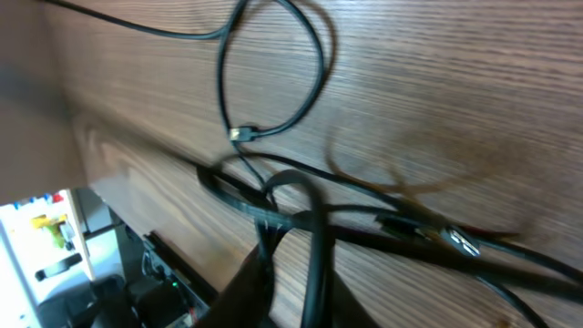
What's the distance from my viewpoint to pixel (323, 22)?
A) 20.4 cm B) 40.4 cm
A)

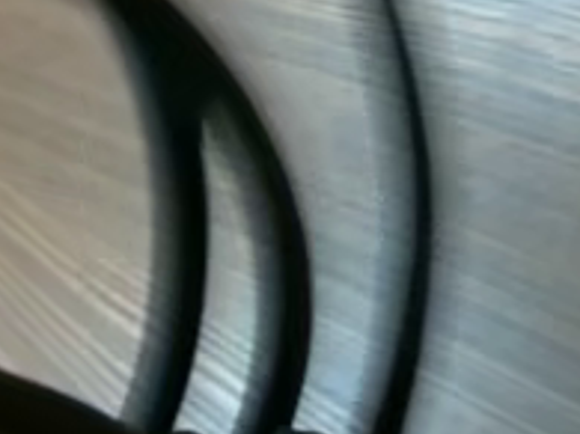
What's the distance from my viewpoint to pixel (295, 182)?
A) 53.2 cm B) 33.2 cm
B)

